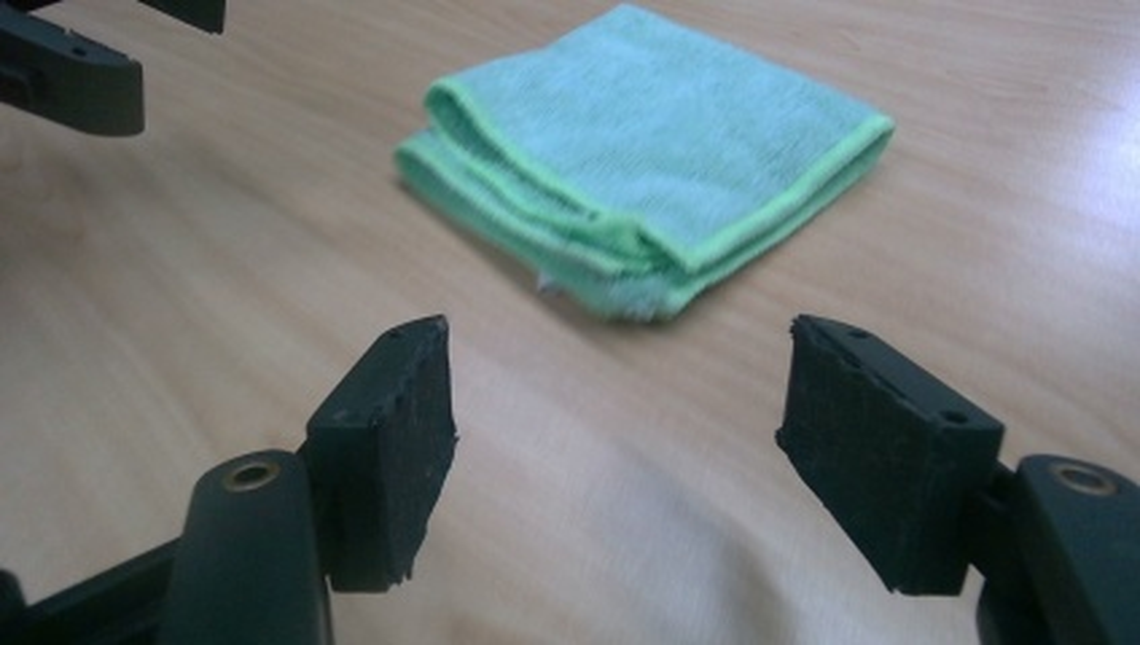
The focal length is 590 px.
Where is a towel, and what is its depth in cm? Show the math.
Pixel: (627, 151)
Edges: (460, 72), (787, 236)
Size in the image = sqrt((787 - 460)^2 + (236 - 72)^2) = 366 px
Physical size: about 13.1 cm
Depth = focal length * physical size / size in the image = 590 * 13.1 / 366 = 21.1 cm
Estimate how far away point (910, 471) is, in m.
0.069
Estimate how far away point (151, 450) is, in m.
0.155
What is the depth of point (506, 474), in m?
0.143
